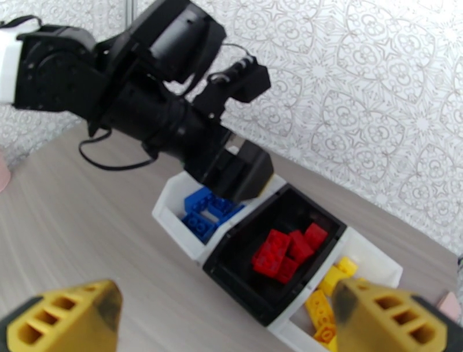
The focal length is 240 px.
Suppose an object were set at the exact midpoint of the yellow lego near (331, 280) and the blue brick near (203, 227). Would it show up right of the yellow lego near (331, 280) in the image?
no
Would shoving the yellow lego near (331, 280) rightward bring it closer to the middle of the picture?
no
